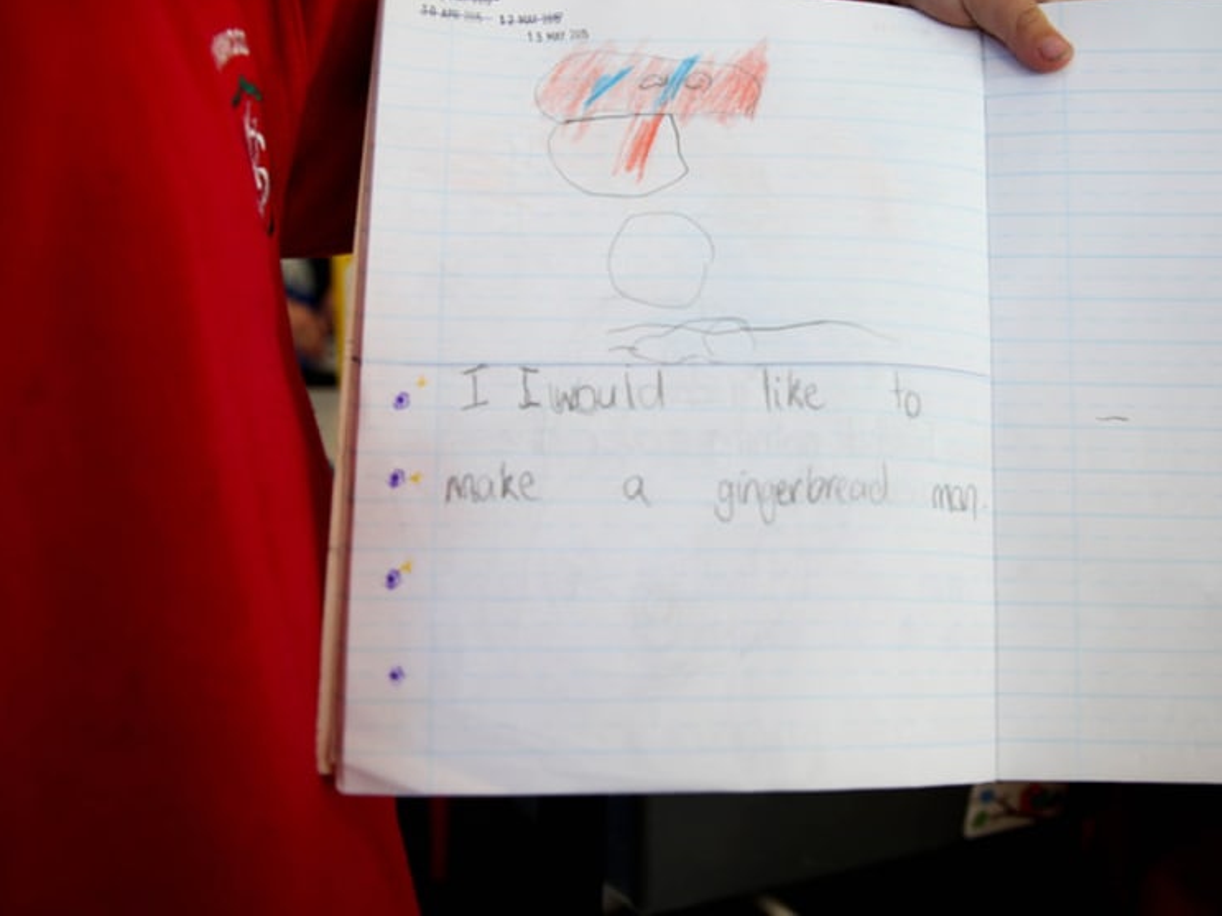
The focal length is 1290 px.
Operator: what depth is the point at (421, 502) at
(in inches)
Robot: Roughly 15.9 inches from the viewpoint.
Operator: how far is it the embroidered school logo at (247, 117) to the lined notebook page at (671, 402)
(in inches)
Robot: I get 6.5 inches.
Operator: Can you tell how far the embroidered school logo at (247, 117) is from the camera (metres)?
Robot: Roughly 0.415 metres.
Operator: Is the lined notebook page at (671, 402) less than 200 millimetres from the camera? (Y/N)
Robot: N.
